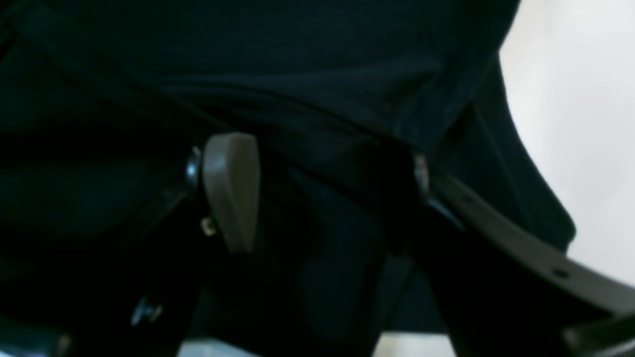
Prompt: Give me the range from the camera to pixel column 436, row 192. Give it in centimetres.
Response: 7.7 cm

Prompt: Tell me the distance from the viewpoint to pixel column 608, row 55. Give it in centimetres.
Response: 13.3 cm

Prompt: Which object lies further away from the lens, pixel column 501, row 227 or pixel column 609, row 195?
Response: pixel column 609, row 195

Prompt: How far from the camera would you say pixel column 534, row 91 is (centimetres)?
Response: 12.9 cm

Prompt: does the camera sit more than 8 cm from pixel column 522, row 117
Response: yes

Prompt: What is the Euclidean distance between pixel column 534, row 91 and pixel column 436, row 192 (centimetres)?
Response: 9.7 cm

